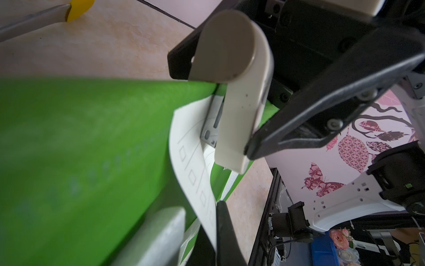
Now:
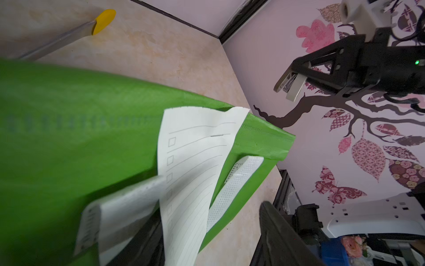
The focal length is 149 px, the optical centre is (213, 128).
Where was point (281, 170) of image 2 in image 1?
[271, 168]
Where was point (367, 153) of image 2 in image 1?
[352, 149]
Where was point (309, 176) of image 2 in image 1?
[299, 174]
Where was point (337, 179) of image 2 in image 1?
[325, 175]
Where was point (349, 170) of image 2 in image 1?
[336, 166]
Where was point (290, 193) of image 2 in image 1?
[281, 191]
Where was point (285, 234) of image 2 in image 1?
on the gripper
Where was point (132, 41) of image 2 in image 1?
[115, 32]
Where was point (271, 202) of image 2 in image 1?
[264, 201]
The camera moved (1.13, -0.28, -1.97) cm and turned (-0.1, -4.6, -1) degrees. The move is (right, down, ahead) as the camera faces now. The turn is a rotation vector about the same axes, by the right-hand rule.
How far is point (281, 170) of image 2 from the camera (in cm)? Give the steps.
Match in image 1: (271, 168)
Lens distortion: small
Corrected for the turn = (271, 168) rotated by (0.1, 4.6, 1) degrees = (284, 170)
Disparity in x = 284 - 281 = 3 px, too small to triangulate
Estimated depth: about 78.5 cm
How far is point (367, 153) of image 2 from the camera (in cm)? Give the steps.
Match in image 1: (352, 149)
Lens distortion: small
Corrected for the turn = (352, 149) rotated by (0.1, 4.6, 1) degrees = (376, 153)
Disparity in x = 376 - 367 = 9 px, too small to triangulate
Estimated depth: about 58.0 cm
